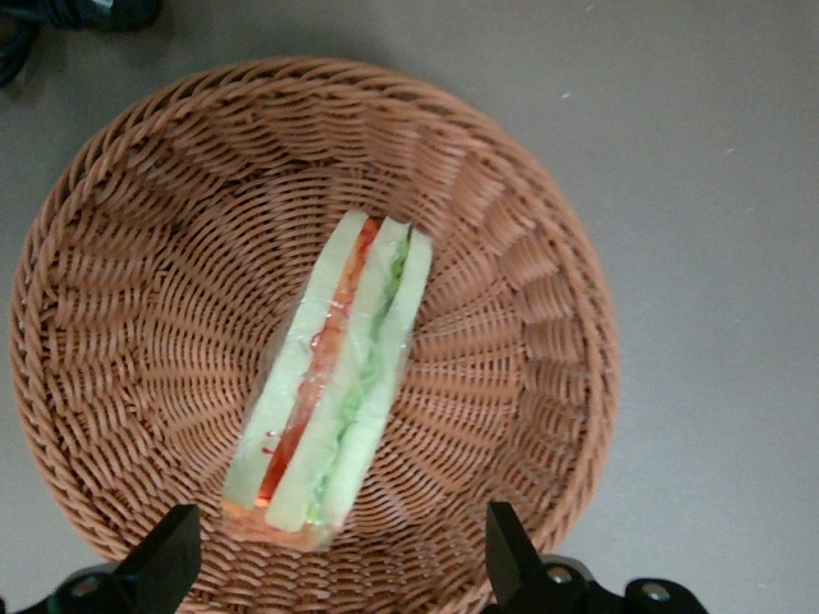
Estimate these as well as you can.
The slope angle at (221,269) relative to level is 5°.
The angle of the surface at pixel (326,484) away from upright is 59°.
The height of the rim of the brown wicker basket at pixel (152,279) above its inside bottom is 4.7 centimeters.
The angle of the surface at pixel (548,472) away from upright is 31°.
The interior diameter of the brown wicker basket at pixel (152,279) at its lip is 26.1 centimeters.
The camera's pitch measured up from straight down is 10°.
